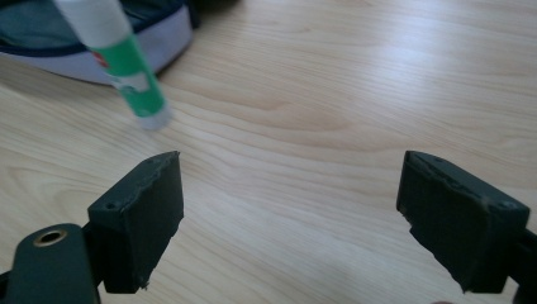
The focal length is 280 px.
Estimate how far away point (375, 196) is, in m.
0.165
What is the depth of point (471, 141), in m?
0.183
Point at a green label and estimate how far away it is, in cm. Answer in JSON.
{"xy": [119, 58], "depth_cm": 15.5}
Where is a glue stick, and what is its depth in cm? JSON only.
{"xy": [95, 18], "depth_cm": 13.8}
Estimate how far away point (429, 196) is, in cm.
7.5
